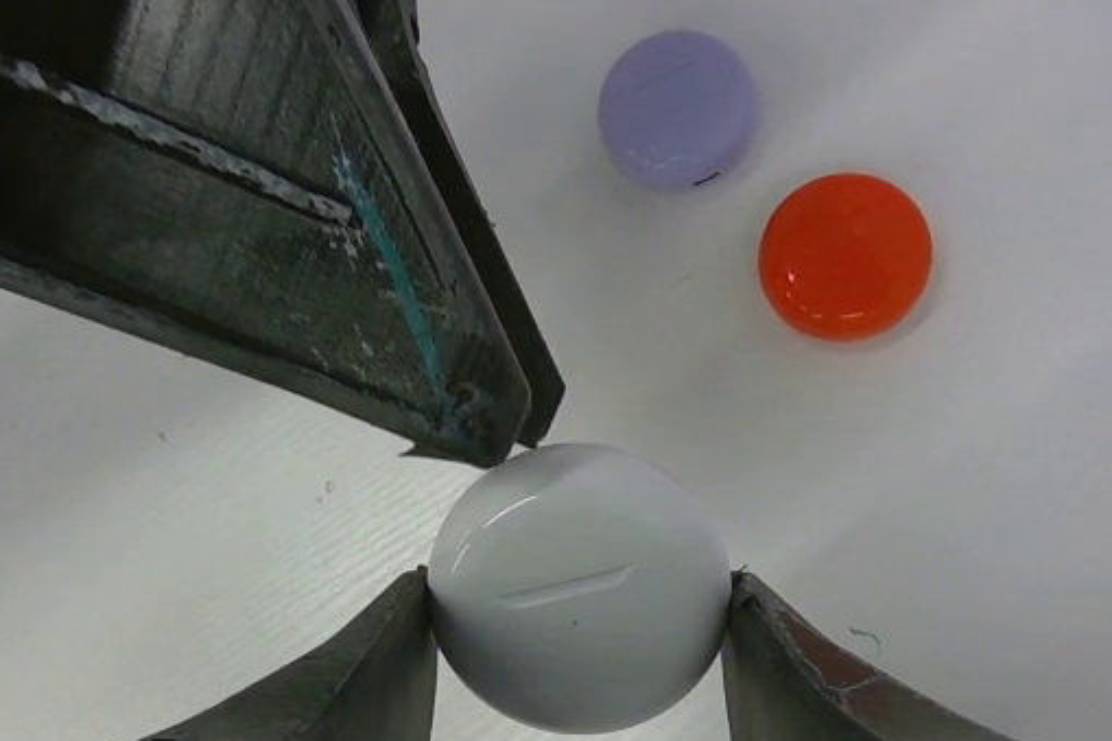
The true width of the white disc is 5 cm.
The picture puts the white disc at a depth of 13 cm.
